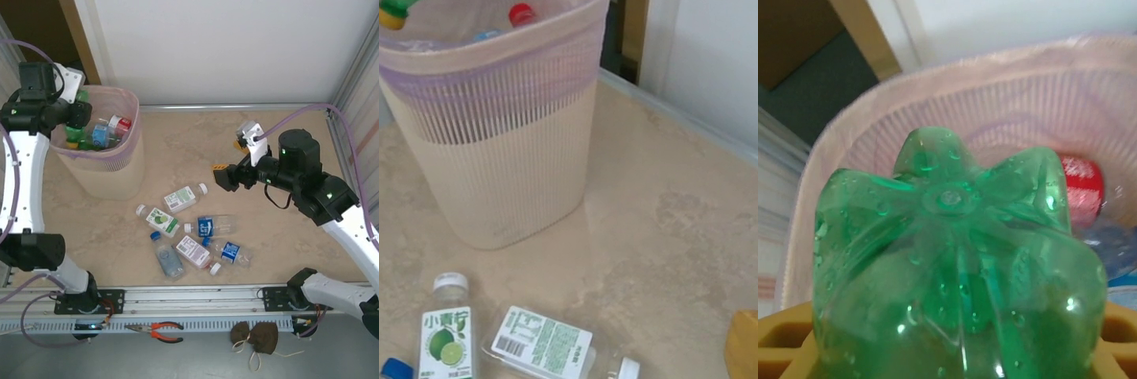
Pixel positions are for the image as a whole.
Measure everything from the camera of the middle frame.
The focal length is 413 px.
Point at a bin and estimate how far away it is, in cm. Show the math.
Pixel: (491, 172)
Edges: (399, 126), (604, 17)
Span in pixels = sqrt((604 - 399)^2 + (126 - 17)^2) = 232 px
Actual span: about 22.6 cm
Distance from the camera = focal length * actual span / span in pixels = 413 * 22.6 / 232 = 40.2 cm
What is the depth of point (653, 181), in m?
0.62
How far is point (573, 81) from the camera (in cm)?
41.3
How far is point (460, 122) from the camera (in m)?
0.38
